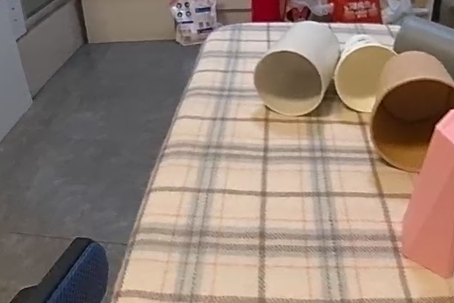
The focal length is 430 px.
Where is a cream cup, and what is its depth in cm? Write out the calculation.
Location: (361, 72)
Opposite edges: (345, 106), (374, 41)
Size in the image = sqrt((374 - 345)**2 + (106 - 41)**2) = 71 px
True size ~ 7.3 cm
Distance from the camera = focal length * true size / size in the image = 430 * 7.3 / 71 = 44.2 cm
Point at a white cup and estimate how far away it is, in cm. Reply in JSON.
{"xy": [296, 76], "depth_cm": 42.9}
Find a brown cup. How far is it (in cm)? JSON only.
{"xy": [419, 108], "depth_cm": 40.4}
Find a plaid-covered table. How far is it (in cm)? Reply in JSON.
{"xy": [283, 272], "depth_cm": 26.5}
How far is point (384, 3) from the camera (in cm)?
187.5
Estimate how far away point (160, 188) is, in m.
0.329
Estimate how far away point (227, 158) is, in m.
0.365
